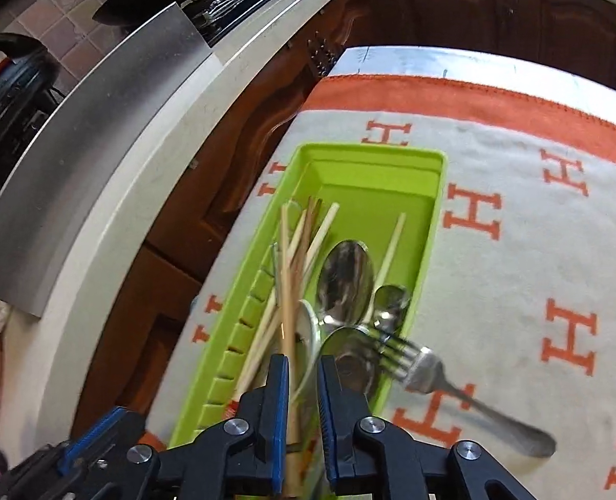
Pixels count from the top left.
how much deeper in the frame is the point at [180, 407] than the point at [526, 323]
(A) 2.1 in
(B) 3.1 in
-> (A)
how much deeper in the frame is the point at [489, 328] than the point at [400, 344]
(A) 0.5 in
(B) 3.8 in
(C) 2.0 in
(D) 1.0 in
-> (D)
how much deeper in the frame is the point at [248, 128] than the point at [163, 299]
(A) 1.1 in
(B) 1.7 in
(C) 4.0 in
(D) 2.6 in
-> (D)
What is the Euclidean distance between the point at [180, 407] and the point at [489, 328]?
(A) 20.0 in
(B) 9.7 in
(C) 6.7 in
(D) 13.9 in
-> (B)
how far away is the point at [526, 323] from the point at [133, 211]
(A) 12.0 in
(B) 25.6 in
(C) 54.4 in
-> (A)
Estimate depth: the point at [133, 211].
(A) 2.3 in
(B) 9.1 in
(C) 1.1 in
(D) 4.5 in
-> (B)
